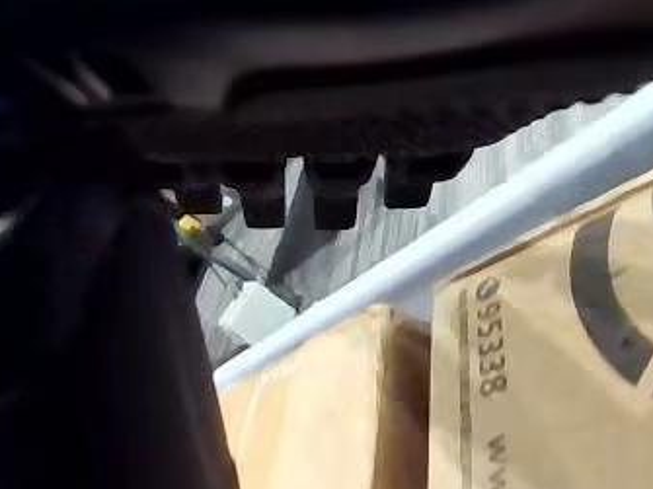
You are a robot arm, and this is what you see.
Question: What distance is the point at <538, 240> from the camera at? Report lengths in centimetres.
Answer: 18.3 cm.

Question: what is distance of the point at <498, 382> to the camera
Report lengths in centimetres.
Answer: 15.9 cm.

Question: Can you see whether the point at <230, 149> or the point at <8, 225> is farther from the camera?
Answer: The point at <230, 149>.

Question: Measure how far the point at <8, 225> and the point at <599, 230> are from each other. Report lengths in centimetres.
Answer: 16.2 cm.

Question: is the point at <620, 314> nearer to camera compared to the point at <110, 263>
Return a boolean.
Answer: False

